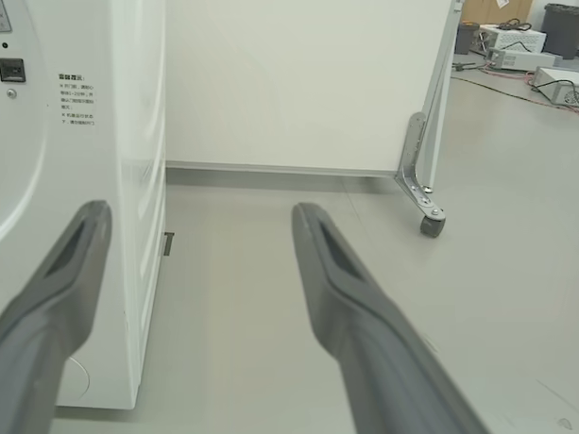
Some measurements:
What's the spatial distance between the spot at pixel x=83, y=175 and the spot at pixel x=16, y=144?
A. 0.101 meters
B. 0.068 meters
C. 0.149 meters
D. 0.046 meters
B
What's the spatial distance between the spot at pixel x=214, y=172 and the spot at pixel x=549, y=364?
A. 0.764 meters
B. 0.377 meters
A
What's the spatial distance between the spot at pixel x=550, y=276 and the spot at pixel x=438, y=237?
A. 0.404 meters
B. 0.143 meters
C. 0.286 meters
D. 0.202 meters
D
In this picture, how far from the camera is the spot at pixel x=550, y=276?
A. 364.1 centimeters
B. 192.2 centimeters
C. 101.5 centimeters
C
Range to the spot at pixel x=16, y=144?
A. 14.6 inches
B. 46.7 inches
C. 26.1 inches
A
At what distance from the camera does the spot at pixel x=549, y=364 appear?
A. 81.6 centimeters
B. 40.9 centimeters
A
